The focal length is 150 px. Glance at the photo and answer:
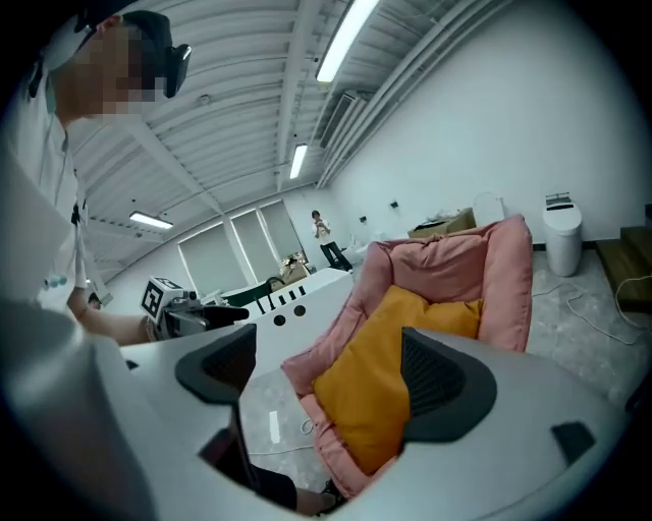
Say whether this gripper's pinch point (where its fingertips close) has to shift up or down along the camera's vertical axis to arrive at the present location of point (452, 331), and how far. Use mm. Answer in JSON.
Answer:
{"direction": "down", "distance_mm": 140}

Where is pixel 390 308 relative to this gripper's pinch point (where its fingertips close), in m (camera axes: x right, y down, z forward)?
(0.229, 0.140, 0.385)

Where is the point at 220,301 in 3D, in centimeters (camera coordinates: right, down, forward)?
(-259.4, 119.7, 325.0)

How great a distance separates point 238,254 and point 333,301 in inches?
132.90

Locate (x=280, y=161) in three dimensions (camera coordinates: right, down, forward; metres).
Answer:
(-0.877, -1.770, 2.642)

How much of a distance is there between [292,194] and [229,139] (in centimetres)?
250.9

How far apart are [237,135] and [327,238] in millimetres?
2477

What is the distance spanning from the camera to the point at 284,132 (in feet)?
6.243

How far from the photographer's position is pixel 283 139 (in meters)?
2.070

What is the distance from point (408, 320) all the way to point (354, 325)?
0.827 feet

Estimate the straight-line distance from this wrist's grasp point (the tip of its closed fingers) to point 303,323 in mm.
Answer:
1392

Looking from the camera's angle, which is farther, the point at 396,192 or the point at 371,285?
the point at 396,192

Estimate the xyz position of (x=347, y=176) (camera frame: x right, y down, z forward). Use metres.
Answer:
(0.535, -1.902, 3.566)

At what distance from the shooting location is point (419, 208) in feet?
7.373

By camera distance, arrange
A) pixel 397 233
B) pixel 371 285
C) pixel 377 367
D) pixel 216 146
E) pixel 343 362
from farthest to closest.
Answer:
pixel 397 233
pixel 216 146
pixel 371 285
pixel 343 362
pixel 377 367

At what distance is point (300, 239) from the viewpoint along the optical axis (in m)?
4.198

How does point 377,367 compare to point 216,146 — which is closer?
point 377,367

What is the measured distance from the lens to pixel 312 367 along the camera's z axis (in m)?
0.510

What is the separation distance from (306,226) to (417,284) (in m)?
3.923

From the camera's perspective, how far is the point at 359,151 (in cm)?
286.4

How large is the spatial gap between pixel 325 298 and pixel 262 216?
343.5 cm

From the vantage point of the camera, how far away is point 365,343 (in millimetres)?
463

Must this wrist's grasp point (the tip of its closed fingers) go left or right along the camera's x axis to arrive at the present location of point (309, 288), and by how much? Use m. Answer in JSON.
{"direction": "left", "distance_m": 0.161}

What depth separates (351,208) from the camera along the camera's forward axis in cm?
397.4

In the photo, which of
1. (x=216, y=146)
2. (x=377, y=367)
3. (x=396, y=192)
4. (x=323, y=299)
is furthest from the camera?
(x=396, y=192)

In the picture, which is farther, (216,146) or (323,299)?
(216,146)

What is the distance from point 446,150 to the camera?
1.447 meters
